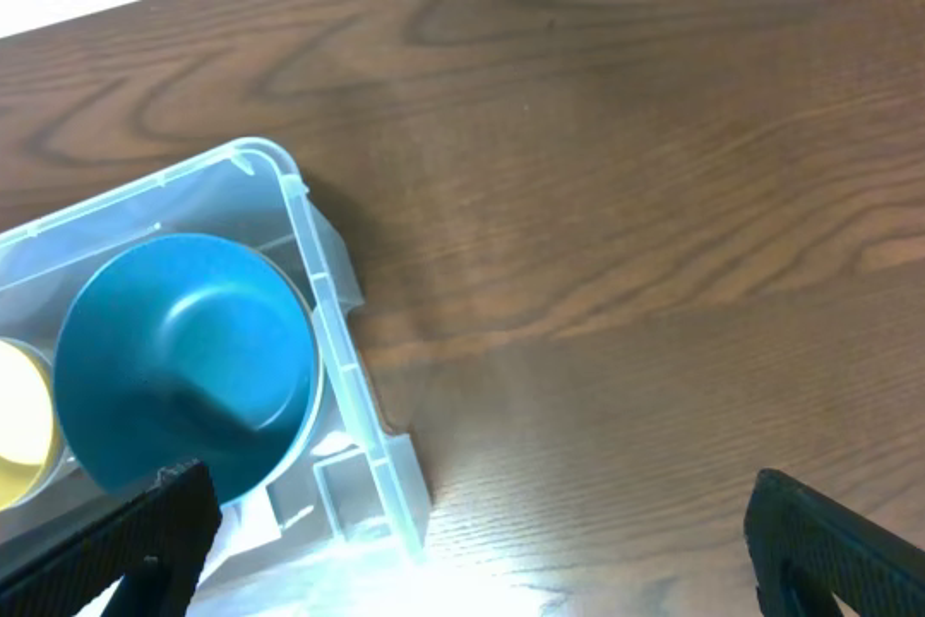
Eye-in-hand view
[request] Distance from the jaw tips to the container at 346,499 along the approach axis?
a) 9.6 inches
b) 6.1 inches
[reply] a
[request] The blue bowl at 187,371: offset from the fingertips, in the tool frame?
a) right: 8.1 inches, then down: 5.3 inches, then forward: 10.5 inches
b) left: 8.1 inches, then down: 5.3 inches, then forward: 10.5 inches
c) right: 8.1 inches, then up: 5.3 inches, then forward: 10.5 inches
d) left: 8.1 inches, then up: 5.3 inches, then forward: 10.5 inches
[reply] b
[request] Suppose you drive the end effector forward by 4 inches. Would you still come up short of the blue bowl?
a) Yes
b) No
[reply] a
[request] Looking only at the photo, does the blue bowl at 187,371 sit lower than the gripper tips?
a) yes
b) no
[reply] b
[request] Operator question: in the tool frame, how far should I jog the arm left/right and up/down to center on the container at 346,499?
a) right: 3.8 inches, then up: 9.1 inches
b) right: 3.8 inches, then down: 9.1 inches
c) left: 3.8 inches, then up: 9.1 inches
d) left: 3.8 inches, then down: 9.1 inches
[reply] d
